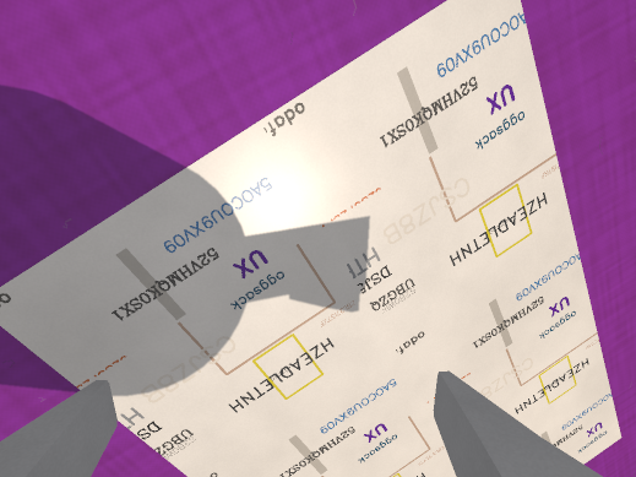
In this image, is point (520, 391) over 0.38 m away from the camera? No.
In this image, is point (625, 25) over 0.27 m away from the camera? No.
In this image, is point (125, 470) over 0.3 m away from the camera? No.
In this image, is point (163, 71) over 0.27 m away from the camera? No.
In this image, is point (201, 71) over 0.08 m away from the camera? Yes.
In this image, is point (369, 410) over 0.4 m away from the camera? No.
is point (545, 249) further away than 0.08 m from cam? Yes.
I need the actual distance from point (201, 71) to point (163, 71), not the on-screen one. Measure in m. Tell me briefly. Straight-line distance, point (201, 71) to point (163, 71): 0.011 m.
